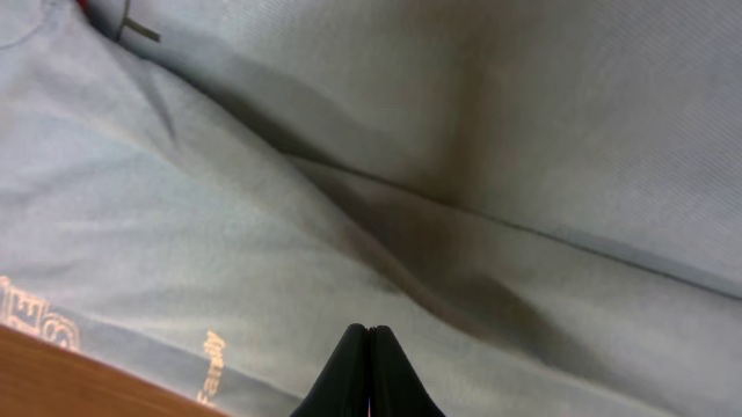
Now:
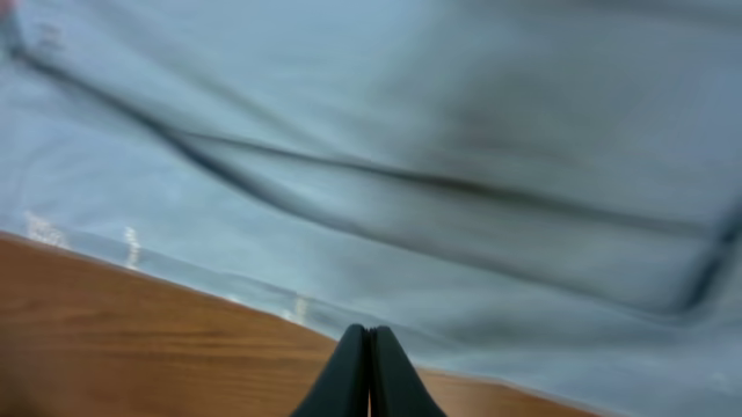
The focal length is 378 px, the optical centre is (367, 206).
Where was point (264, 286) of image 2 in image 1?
out of view
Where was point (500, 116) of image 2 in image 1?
out of view
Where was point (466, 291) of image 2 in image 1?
out of view
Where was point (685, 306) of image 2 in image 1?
out of view
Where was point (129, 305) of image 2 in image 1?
out of view
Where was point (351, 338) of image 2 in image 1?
on the gripper
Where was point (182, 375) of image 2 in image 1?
out of view
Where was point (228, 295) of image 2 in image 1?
out of view
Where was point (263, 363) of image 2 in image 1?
out of view
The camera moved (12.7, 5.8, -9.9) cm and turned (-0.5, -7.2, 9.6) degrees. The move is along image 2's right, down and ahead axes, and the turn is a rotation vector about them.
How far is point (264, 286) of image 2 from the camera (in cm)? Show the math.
In image 1: out of view, so can't triangulate
Estimated depth ≈ 23.9 cm
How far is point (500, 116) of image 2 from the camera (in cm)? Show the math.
In image 1: out of view, so can't triangulate
Estimated depth ≈ 16.6 cm
